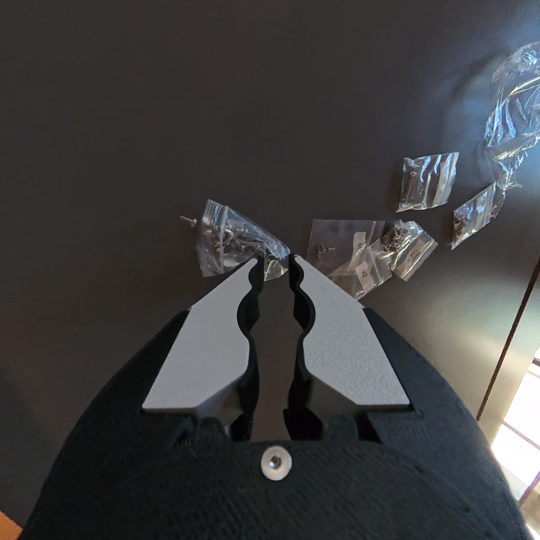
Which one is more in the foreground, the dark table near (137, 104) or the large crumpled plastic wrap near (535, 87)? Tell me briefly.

The dark table, I think.

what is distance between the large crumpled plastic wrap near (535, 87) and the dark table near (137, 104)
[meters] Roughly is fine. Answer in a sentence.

They're about 0.29 m apart.

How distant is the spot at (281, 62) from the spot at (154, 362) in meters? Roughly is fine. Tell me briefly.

Around 0.14 m, point to point.

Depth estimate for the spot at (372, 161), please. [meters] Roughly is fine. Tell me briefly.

Around 0.17 m.

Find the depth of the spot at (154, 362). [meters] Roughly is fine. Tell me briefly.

0.08 m, roughly.

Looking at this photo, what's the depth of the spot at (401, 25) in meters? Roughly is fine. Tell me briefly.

Approximately 0.15 m.

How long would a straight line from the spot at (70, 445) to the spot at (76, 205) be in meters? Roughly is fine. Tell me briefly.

Around 0.09 m.

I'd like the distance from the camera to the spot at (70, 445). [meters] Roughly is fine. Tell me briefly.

Estimated at 0.06 m.

